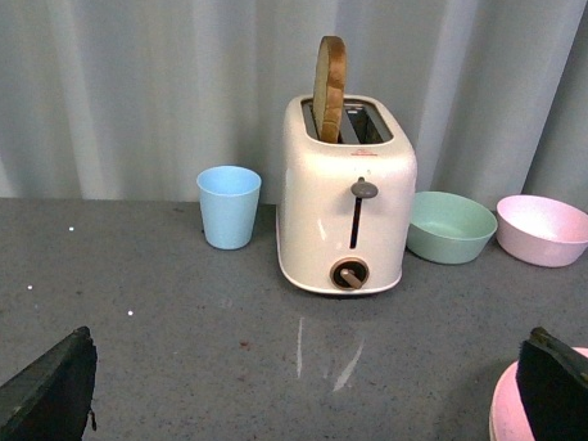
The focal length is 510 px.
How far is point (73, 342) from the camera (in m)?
0.091
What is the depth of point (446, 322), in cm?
53.9
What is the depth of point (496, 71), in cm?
65.1
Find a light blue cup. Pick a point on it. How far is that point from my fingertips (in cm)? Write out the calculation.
Where the fingertips would meet: at (303, 347), depth ≈ 10.2 cm
Light blue cup: at (229, 225), depth ≈ 62.3 cm
Ahead = object depth - fingertip depth = 62.3 - 10.2 = 52.1 cm
Right of the fingertips ≈ -4.5 cm
Down from the fingertips ≈ -3.7 cm
Total distance = √(ahead² + right² + down²) = √(52.1² + (-4.5)² + (-3.7)²) = 52.4 cm
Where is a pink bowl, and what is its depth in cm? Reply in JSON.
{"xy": [534, 219], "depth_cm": 70.4}
